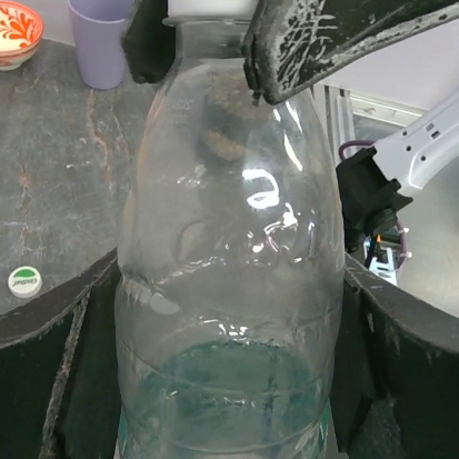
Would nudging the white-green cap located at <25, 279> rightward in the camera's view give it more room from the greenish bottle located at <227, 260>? no
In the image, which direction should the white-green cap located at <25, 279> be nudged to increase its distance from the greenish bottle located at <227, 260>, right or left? left
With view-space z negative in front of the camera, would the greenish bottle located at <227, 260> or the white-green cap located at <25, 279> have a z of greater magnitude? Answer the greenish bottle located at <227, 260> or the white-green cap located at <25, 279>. the white-green cap
